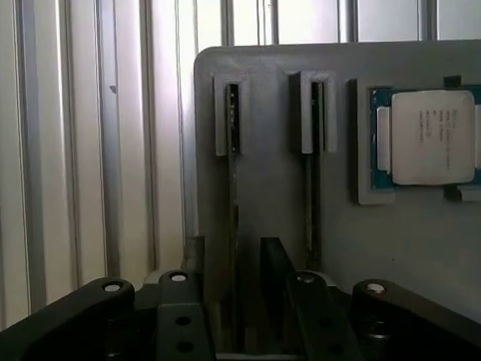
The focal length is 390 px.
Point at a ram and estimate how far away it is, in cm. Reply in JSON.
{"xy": [233, 126], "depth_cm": 17.0}
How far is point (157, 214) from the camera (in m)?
0.20
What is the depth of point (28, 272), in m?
0.20
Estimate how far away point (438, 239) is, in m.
0.19
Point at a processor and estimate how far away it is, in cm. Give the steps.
Position in the image: (428, 136)
Edge pixels: (428, 90), (429, 186)
Span in the image = sqrt((429 - 428)^2 + (186 - 90)^2) = 96 px
Physical span ≈ 4.3 cm
Distance from the camera = focal length * physical span / span in the image = 390 * 4.3 / 96 = 17.5 cm
